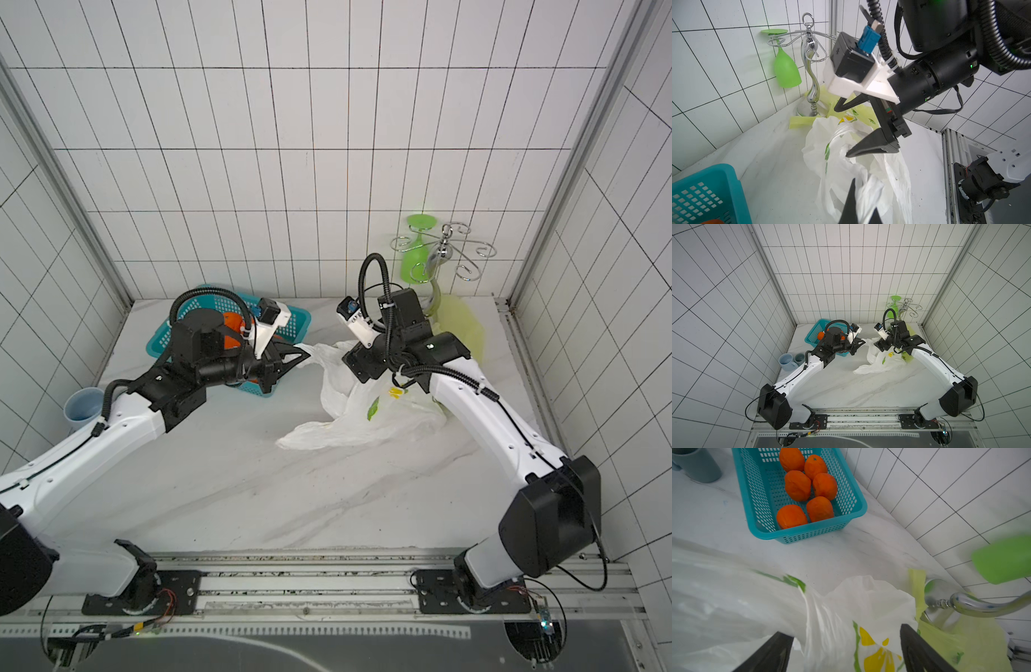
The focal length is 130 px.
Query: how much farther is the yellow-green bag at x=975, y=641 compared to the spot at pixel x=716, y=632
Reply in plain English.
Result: Depth-wise, the yellow-green bag at x=975, y=641 exceeds the spot at pixel x=716, y=632 by 9.9 centimeters.
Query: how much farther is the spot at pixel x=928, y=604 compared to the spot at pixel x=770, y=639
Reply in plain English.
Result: Depth-wise, the spot at pixel x=928, y=604 exceeds the spot at pixel x=770, y=639 by 27.6 centimeters.
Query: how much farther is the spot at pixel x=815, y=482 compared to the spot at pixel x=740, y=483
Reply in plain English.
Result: Depth-wise, the spot at pixel x=815, y=482 exceeds the spot at pixel x=740, y=483 by 9.3 centimeters.
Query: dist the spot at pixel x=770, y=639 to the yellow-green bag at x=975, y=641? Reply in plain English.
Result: The distance from the spot at pixel x=770, y=639 to the yellow-green bag at x=975, y=641 is 53.0 centimeters.
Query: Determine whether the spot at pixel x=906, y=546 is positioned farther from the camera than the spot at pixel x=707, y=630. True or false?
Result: true
